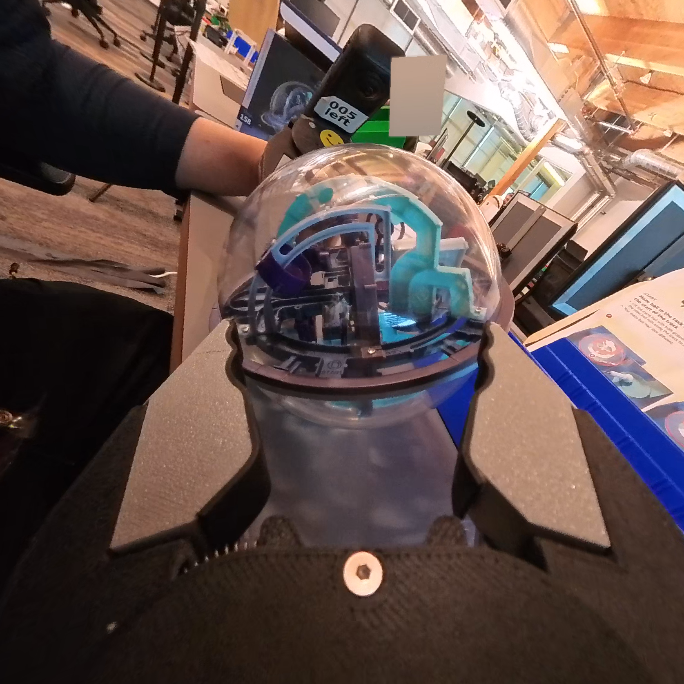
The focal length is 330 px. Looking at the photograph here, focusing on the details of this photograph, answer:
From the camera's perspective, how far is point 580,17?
3.605 m

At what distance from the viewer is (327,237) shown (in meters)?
0.140

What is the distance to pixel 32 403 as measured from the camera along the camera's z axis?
10.95 inches

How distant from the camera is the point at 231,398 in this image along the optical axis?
0.090 meters

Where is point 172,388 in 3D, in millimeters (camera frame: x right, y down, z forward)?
(-46, 13, 94)

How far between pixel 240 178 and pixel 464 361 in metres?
0.339

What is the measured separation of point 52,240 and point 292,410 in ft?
4.983

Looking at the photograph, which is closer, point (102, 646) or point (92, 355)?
point (102, 646)

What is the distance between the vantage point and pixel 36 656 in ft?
0.153

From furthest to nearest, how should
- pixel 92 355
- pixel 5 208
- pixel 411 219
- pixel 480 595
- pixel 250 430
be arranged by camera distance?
pixel 5 208
pixel 92 355
pixel 411 219
pixel 250 430
pixel 480 595

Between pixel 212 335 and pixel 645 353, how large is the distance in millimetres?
504

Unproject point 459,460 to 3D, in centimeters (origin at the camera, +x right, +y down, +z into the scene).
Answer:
(2.7, 2.7, 7.2)

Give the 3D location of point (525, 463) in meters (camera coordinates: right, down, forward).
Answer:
(0.040, 0.026, 0.069)

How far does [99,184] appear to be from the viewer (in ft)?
5.328

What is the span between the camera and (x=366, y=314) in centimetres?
13.2

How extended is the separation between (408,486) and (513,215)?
104.6 cm

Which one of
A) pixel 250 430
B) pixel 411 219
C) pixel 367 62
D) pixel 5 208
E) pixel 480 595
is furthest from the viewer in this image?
pixel 5 208

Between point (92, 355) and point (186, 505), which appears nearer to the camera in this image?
point (186, 505)

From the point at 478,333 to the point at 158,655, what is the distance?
5.05 inches

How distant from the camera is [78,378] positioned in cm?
31.9

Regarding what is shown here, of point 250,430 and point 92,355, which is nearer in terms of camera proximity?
point 250,430

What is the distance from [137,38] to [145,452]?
19.091 feet

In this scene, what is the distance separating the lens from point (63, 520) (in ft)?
0.207
